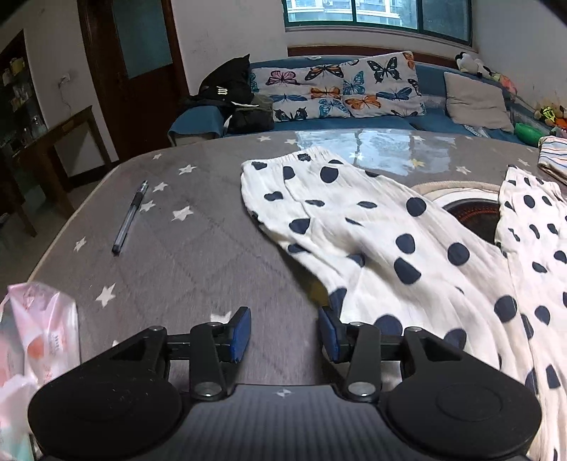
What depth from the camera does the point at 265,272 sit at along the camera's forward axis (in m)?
0.20

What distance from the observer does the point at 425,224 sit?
0.22m

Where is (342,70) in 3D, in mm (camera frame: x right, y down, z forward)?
(382, -1170, 1405)

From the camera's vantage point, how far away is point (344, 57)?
1.42 meters

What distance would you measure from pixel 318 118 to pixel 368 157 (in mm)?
1260

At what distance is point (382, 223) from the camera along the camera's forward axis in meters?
0.22

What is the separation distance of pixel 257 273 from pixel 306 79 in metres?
1.68

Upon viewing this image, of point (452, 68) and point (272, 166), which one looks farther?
point (452, 68)

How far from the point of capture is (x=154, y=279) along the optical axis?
0.674 ft

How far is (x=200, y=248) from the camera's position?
0.743ft

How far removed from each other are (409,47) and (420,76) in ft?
2.40

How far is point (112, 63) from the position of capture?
4.936ft

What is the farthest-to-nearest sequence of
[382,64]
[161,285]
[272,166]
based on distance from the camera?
[382,64] → [272,166] → [161,285]

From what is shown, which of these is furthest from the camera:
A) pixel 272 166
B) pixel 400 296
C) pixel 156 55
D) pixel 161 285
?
pixel 156 55

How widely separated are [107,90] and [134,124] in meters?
0.45

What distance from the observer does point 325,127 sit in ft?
4.23

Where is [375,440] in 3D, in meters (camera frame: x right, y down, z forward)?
(0.019, 0.040, 0.041)

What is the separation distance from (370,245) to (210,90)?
4.802 feet

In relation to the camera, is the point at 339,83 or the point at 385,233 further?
the point at 339,83

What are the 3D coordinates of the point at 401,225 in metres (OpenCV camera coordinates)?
(0.104, -0.020, 0.216)

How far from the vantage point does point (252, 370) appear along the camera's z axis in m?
0.14

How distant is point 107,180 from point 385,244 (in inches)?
18.20

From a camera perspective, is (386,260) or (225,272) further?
(225,272)
